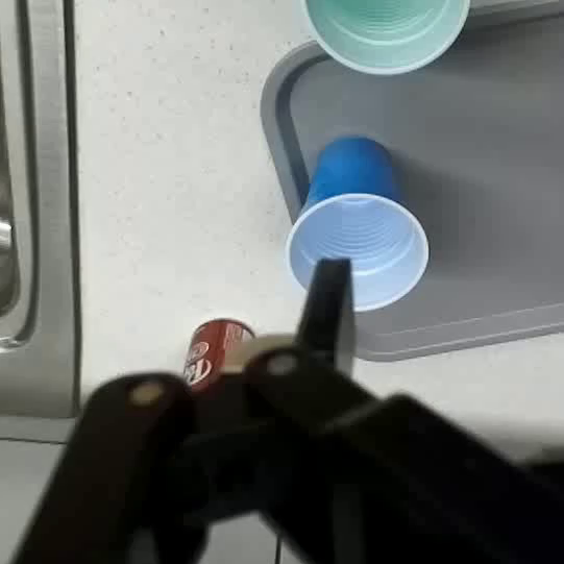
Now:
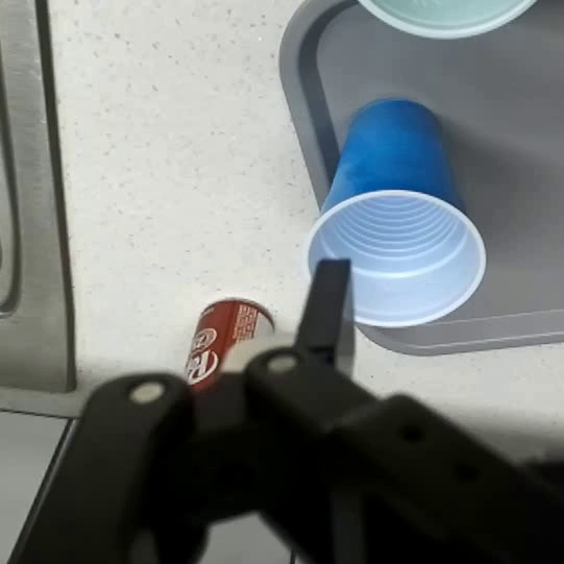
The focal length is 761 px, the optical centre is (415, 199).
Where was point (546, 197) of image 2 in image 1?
[480, 214]
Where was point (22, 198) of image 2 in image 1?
[43, 234]
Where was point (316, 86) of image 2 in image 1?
[289, 126]
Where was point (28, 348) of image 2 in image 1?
[39, 374]
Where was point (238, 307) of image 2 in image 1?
[226, 325]
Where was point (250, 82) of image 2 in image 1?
[237, 127]
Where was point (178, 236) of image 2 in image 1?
[175, 263]
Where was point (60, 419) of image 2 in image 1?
[63, 445]
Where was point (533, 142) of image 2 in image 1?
[465, 168]
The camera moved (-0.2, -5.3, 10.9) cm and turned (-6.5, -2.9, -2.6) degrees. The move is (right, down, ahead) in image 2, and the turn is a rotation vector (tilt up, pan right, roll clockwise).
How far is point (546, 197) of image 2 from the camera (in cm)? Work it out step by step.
Match in image 1: (480, 214)
Lens distortion: small
Without the rotation = (480, 214) rotated by (6.5, 2.9, 2.6) degrees = (521, 131)
Parallax in y = 131 − 197 = -66 px
Pixels from centre = 131 − 199 = -68 px
Depth = (focal length × move down − pixels from centre × move ahead) / parallax = (761 × (-5.3) − (-68) × 10.9) / (-66) = (-4033.3 − (-741.2)) / (-66) = -3292.1 / (-66) = 49.9 cm
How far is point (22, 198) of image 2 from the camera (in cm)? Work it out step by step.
Match in image 1: (43, 234)
Lens distortion: small
Without the rotation = (43, 234) rotated by (6.5, 2.9, 2.6) degrees = (90, 132)
Parallax in x = 90 − 22 = 68 px
Pixels from centre = 90 − 415 = -325 px
Depth = (focal length × move right − pixels from centre × move ahead) / parallax = (761 × (-0.2) − (-325) × 10.9) / 68 = (-152.2 − (-3542.5)) / 68 = 3390.3 / 68 = 49.9 cm
